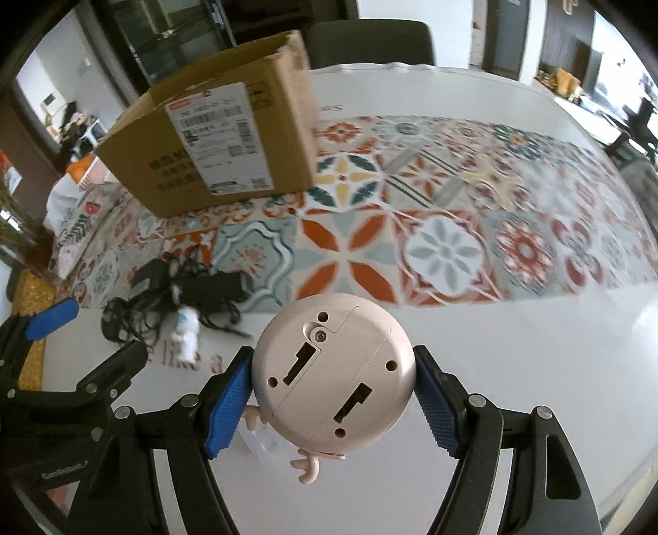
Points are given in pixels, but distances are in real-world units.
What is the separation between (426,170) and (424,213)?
67mm

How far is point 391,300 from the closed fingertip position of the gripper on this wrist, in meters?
0.086

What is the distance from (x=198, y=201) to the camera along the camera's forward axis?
0.261 meters

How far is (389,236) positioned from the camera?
0.733 feet

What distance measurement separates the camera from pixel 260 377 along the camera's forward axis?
0.095 m

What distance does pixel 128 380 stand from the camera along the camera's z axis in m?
0.093

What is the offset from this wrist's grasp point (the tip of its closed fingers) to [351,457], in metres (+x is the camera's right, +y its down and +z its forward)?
(0.013, 0.091, 0.025)

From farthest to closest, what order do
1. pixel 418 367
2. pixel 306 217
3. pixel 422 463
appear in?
1. pixel 306 217
2. pixel 422 463
3. pixel 418 367

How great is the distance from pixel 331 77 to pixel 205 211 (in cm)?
40.8

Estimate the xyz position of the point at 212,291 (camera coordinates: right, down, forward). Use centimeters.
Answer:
(-9.9, 0.7, 19.2)

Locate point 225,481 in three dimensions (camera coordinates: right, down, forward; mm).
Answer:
(-92, 169, 153)

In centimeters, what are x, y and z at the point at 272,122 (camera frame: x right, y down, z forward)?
(-4.9, -13.2, 17.4)

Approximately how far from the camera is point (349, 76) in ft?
1.315

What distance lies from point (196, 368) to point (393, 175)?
28.0cm

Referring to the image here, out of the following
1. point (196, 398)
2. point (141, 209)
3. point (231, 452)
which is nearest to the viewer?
point (196, 398)

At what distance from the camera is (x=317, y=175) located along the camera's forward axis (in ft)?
0.886

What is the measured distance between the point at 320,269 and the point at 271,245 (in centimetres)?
5.7

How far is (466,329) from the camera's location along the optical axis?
180mm

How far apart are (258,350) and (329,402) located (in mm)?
36

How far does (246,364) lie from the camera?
10.0 cm

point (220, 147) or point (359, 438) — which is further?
point (220, 147)

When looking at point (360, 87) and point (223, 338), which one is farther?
point (360, 87)

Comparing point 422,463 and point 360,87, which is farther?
point 360,87

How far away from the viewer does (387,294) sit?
202mm

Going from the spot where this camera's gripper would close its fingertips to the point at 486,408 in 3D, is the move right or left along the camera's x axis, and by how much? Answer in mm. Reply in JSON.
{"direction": "right", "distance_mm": 50}

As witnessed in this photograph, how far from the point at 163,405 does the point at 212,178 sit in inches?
9.33

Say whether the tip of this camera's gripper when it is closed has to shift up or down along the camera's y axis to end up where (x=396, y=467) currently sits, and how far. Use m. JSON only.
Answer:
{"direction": "down", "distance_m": 0.098}
